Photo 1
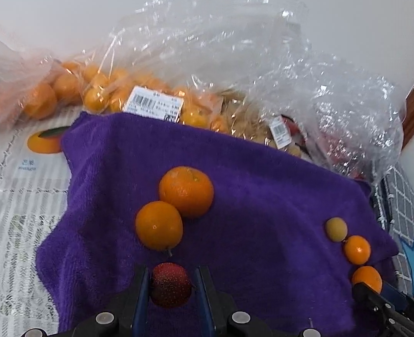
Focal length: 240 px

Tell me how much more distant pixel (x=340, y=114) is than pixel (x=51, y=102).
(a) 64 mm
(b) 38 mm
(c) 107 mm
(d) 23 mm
(c)
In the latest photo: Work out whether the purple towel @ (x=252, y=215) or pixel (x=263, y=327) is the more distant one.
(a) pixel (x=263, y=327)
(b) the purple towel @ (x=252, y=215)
(b)
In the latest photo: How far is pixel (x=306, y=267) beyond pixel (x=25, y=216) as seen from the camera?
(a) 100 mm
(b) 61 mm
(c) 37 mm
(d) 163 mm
(b)
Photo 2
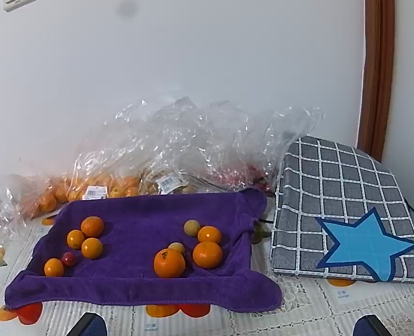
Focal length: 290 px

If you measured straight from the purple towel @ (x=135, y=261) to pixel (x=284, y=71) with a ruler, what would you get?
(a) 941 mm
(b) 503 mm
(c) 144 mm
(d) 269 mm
(b)
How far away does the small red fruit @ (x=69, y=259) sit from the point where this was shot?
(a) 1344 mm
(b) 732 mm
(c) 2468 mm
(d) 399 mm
(d)
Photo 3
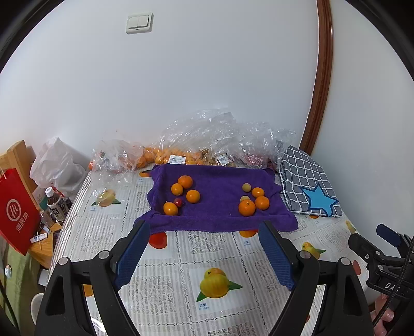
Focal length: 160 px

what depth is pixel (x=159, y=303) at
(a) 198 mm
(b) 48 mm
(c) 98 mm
(a)
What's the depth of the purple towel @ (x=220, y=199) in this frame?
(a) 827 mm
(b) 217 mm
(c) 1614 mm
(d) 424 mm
(d)
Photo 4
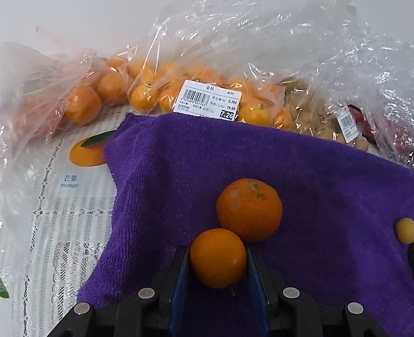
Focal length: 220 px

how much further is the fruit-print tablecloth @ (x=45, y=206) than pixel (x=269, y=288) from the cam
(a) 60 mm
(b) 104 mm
(a)
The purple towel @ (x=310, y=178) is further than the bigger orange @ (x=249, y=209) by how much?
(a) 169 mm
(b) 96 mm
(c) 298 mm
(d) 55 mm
(d)
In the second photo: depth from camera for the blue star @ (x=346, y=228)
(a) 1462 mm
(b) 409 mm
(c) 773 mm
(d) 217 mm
(b)
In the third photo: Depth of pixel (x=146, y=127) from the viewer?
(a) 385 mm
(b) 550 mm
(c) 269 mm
(b)
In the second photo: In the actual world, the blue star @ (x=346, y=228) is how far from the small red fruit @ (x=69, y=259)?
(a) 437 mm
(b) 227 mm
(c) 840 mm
(a)
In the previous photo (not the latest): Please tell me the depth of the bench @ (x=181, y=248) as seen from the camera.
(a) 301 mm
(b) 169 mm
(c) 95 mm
(a)
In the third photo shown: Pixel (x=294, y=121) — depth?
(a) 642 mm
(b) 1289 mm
(a)
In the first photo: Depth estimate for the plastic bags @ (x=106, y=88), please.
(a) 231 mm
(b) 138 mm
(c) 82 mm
(a)
